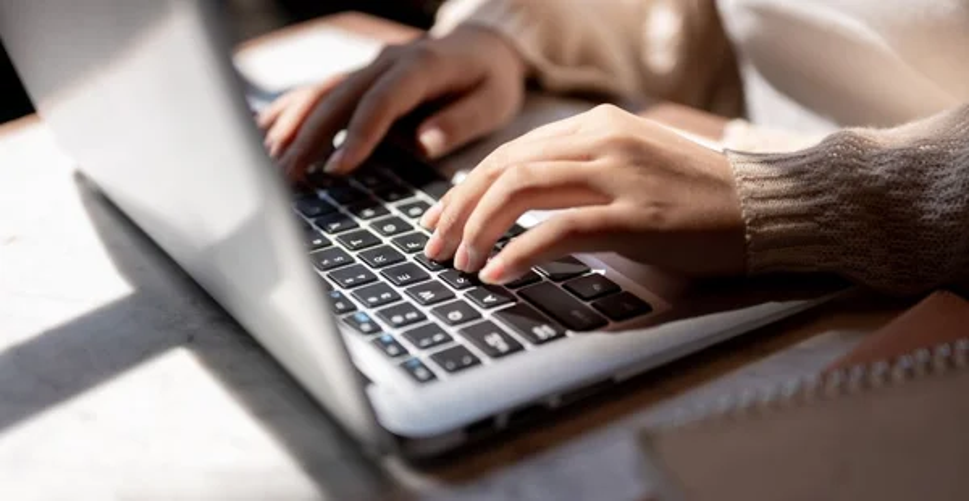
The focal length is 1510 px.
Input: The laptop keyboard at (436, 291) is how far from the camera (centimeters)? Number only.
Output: 66.8
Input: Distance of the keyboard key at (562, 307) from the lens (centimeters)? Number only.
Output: 65.1
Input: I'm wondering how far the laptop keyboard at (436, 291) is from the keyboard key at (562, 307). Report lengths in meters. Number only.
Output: 0.058
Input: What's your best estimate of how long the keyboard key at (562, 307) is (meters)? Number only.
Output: 0.037
